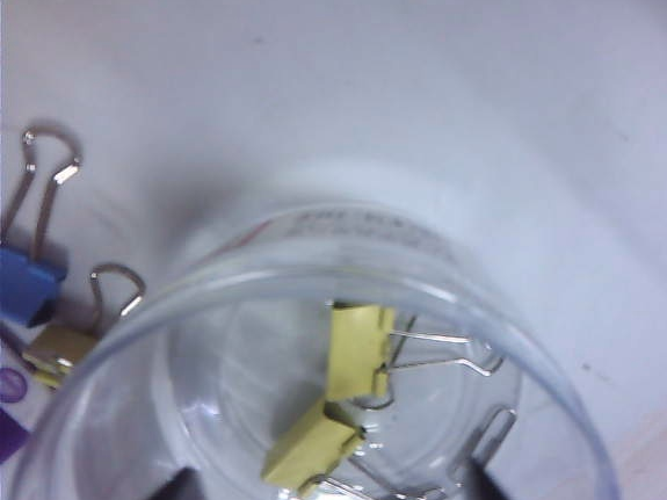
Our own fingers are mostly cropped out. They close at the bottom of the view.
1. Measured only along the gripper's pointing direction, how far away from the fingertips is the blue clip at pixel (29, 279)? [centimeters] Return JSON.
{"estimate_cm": 4.9}
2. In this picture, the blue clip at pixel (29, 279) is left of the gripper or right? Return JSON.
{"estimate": "left"}
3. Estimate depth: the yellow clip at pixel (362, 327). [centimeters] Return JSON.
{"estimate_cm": 13.3}
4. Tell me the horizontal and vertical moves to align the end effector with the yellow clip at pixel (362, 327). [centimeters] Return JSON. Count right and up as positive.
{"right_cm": 0.4, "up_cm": 0.1}
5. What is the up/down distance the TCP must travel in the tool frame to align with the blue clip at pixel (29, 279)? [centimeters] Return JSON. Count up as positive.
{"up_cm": 1.2}
